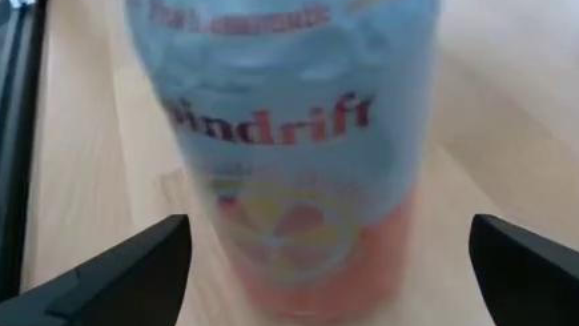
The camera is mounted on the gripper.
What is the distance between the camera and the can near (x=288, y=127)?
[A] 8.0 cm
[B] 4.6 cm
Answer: A
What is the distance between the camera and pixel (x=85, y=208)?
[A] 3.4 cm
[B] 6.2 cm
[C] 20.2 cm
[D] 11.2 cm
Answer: C
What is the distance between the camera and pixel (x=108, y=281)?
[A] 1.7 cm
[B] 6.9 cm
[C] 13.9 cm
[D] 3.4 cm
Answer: B
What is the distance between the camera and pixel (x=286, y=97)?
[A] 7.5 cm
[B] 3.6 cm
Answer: A
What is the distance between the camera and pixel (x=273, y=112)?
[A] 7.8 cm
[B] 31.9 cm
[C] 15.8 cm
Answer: A
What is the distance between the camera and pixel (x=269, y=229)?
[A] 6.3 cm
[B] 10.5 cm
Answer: B
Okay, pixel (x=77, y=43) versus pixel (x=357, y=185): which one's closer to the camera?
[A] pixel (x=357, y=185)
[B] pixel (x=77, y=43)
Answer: A
